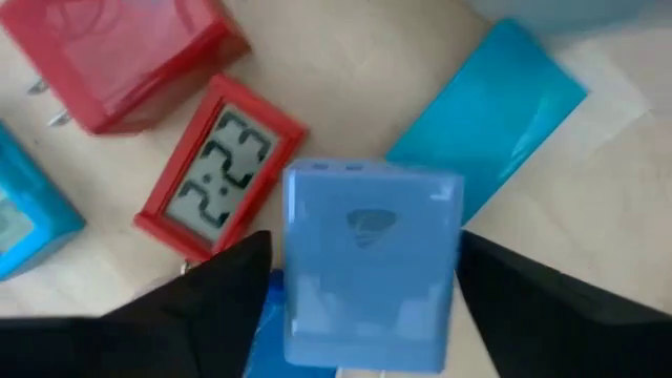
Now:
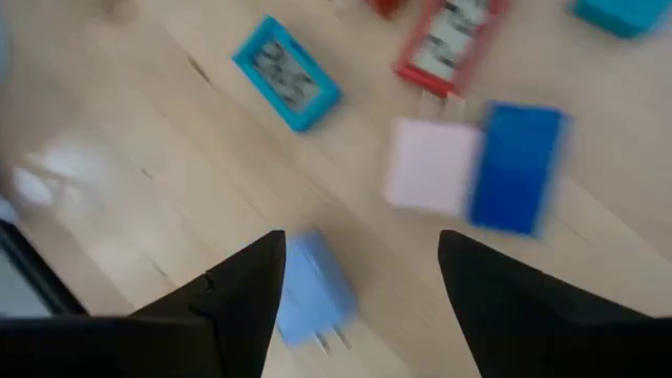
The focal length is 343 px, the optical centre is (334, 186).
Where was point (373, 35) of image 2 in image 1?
[126, 149]
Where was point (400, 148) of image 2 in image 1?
hidden
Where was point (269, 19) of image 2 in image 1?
out of view
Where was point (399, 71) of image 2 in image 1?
[145, 224]
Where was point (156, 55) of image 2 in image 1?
out of view
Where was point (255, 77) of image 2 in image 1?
out of view
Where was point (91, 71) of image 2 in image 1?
out of view
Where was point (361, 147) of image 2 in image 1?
[114, 296]
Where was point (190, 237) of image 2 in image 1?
out of view
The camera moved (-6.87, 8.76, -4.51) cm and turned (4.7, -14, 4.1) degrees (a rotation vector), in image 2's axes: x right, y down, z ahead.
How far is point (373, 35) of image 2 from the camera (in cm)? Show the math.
In image 1: (126, 149)
Lens distortion: small
Without the rotation = (126, 149) rotated by (-4.7, 14, -4.1) degrees = (227, 190)
Disparity in y = 190 - 35 = 155 px
Pixels from centre = 190 - 186 = 4 px
Depth = (focal length · move down - pixels from centre · move ahead) / disparity = (343 · 8.76 - 4 · (-4.51)) / 155 = (3004.68 - (-18.04)) / 155 = 3022.72 / 155 = 19.5 cm
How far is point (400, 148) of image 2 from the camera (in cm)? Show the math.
In image 1: hidden, so can't triangulate
Depth by eye ≈ 17.0 cm
